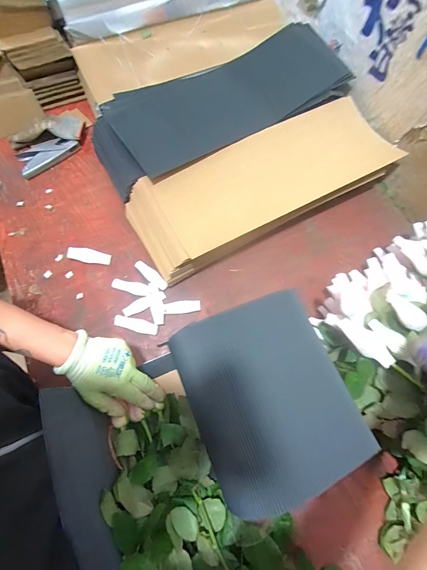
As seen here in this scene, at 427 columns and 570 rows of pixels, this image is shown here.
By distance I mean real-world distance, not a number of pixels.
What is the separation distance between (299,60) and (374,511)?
0.98 m

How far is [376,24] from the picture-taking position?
581mm

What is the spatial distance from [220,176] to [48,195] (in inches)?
16.92

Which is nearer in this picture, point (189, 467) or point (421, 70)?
point (189, 467)

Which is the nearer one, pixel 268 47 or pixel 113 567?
pixel 113 567

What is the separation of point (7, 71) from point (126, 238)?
514 millimetres

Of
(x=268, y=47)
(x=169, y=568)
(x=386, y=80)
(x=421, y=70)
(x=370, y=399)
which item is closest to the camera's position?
(x=169, y=568)

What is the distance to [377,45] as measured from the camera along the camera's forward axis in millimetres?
596

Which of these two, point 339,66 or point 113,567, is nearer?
point 113,567

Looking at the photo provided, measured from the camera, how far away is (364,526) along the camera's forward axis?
1.574 feet

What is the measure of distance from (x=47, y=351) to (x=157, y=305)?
0.24 metres

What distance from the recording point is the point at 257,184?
56.5cm

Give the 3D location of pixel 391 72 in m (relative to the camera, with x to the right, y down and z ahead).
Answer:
(0.388, -0.463, 0.592)

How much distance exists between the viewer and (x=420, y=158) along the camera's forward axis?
2.031 feet

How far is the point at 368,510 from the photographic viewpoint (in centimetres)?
48.8

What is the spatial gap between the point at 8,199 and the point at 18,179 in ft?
0.18

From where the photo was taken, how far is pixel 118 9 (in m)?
0.65

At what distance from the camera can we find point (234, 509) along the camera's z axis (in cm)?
30.4

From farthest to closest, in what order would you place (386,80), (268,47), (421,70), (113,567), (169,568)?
(268,47) > (386,80) > (421,70) > (169,568) > (113,567)

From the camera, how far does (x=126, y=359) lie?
1.338ft

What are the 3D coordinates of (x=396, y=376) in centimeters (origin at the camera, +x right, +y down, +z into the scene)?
(27.0, 13.5, 41.6)

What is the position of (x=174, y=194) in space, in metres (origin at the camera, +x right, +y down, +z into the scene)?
(-0.081, -0.186, 0.552)

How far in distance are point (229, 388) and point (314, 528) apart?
14.26 inches
